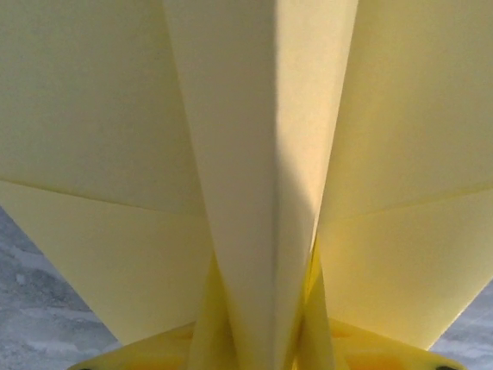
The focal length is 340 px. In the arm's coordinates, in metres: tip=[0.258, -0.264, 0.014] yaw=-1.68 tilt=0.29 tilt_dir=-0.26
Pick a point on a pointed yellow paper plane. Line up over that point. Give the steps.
Pointed yellow paper plane: at (162, 140)
Where the gripper would land: (262, 334)
Error right in the picture ~ -0.023 m
Error up in the picture ~ 0.053 m
Picture right, in the arm's axes = (cos(yaw), sin(yaw)) = (cos(-1.68), sin(-1.68)) = (-0.109, -0.994)
Picture up, in the arm's axes = (-sin(yaw), cos(yaw)) = (0.994, -0.109)
Move = error right * picture right + error up * picture up = -0.023 * (-0.109, -0.994) + 0.053 * (0.994, -0.109) = (0.055, 0.017) m
New position = tip + move = (0.258, -0.264) + (0.055, 0.017) = (0.313, -0.247) m
Length of the move = sqrt(0.055**2 + 0.017**2) = 0.058 m
Lined up before the move (within 0.02 m)? 0.058 >= 0.02, so no
